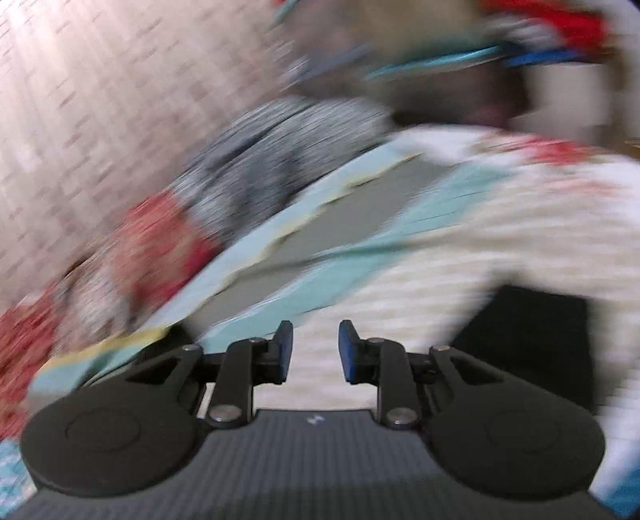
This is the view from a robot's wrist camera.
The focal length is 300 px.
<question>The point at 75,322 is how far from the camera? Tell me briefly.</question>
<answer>Around 0.596 metres.</answer>
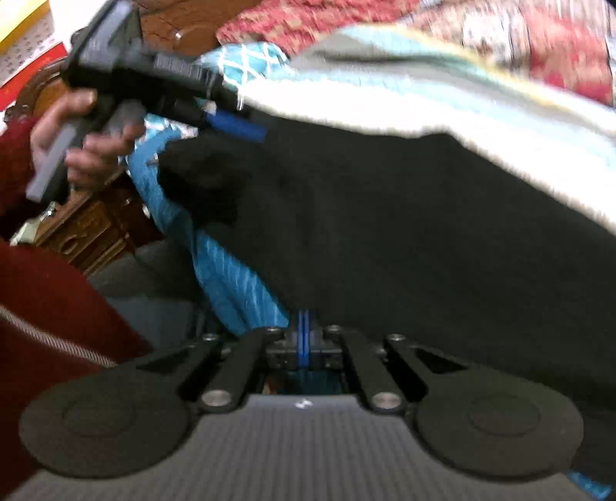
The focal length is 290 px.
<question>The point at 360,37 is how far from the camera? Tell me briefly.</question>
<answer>Around 0.721 metres.</answer>
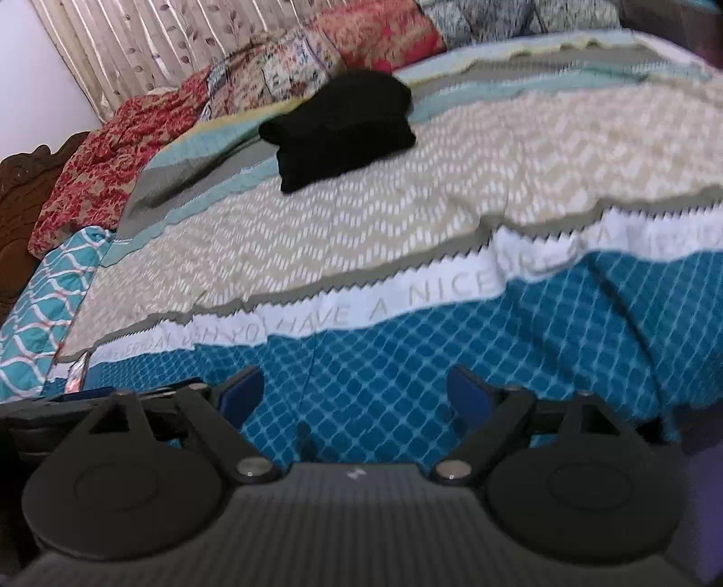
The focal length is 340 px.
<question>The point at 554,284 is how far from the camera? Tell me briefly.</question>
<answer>Around 0.191 metres.</answer>
